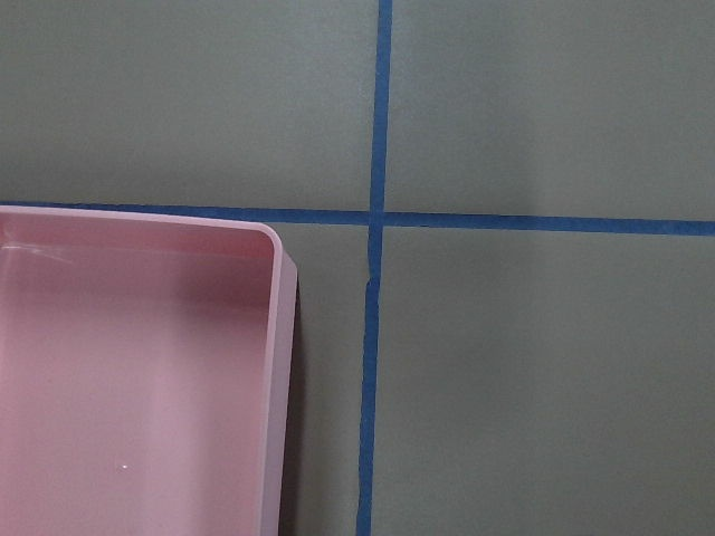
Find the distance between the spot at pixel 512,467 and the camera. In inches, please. Roughly 14.0in.
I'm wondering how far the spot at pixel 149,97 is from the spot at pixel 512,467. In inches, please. About 14.7in apart.
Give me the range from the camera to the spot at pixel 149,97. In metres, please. I'd estimate 0.386m.
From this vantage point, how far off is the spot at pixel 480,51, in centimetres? 37.5cm or so.
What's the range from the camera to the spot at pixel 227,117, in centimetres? Its depth is about 38.2cm.
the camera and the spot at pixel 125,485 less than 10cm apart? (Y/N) N
